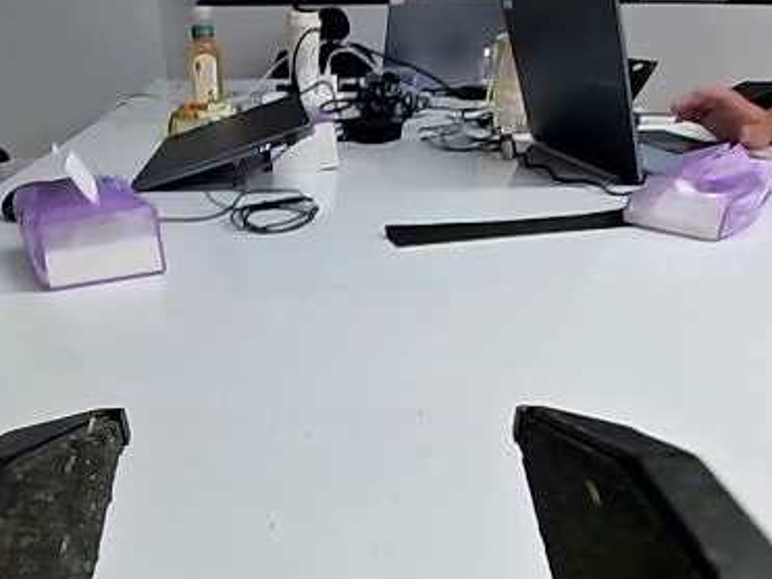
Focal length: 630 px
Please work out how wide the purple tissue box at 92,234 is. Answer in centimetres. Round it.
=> 10
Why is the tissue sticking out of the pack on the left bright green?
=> The tissue sticking out of the pack on the left is white, not green.
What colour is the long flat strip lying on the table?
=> The long flat strip is black.
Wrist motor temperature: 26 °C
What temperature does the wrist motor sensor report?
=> The wrist motor sensor reports 26 °C.
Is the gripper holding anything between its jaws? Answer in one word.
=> No
